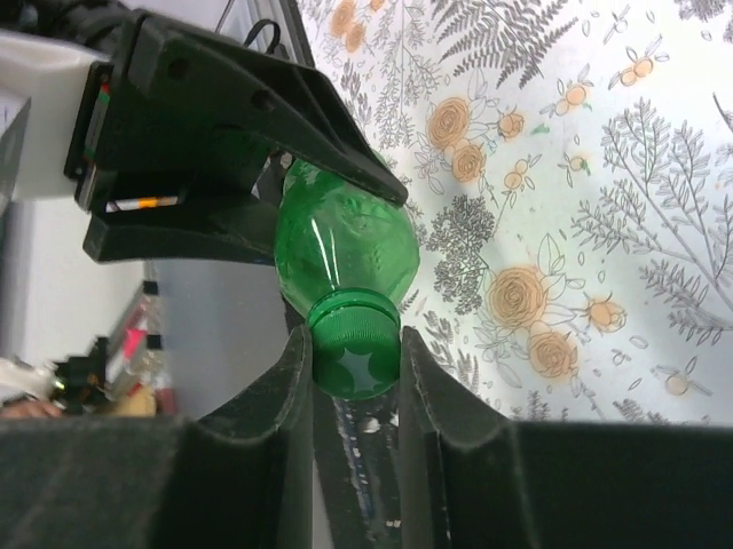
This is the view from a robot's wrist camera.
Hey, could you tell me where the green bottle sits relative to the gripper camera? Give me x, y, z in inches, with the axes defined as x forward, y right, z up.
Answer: (6.5, -0.3, 0.4)
